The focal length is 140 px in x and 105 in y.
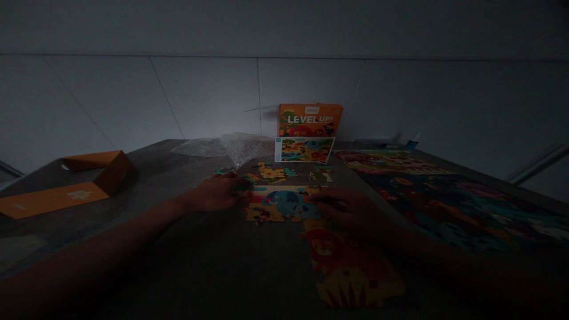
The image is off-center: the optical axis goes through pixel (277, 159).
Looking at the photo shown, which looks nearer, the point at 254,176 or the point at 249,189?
the point at 249,189

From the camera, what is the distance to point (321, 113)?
0.435 meters

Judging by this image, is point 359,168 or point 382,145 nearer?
point 359,168

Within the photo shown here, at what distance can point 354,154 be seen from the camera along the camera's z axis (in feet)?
1.801

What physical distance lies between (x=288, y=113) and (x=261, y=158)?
0.711ft

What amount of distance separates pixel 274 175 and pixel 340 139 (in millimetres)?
485

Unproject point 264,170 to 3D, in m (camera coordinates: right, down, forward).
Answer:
(-0.039, 0.044, 0.413)

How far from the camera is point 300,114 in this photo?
43.4 cm

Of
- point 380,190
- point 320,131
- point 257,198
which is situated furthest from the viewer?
point 320,131

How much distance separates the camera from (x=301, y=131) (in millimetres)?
471

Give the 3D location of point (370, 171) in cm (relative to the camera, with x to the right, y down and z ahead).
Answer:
(28.6, 4.9, 42.1)

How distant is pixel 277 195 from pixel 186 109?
66.4cm

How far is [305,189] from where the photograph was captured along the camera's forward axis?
0.330 m

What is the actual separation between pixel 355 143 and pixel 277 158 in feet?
1.448

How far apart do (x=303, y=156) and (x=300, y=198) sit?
0.687 ft

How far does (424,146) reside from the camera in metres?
0.555

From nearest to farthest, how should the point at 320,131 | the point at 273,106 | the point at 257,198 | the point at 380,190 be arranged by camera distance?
the point at 257,198 → the point at 380,190 → the point at 320,131 → the point at 273,106

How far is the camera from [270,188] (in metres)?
0.333

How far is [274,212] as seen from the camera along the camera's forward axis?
262 millimetres

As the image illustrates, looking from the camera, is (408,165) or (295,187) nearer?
(295,187)

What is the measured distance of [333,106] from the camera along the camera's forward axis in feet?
1.399

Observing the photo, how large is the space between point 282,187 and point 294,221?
0.351 feet

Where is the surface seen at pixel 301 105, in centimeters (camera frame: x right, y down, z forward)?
(7.4, -21.8, 42.1)
